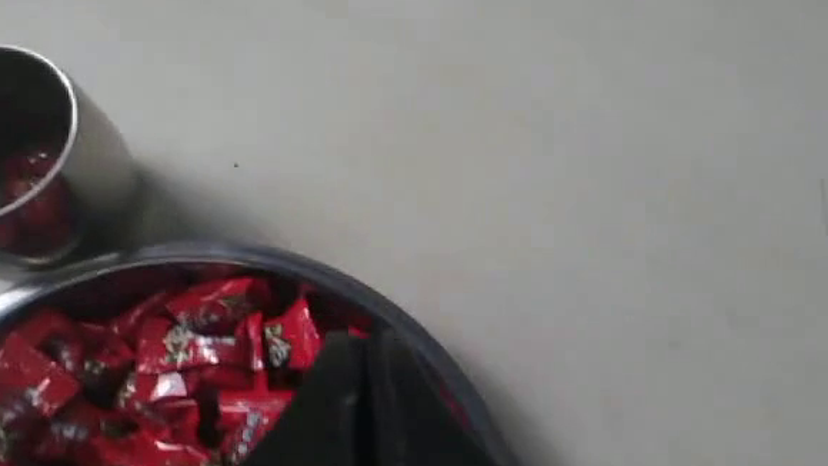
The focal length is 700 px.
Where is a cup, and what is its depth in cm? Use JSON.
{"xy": [26, 175], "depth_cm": 27.7}
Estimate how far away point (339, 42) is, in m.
0.33
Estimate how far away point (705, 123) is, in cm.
31.8
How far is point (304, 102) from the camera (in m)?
0.32
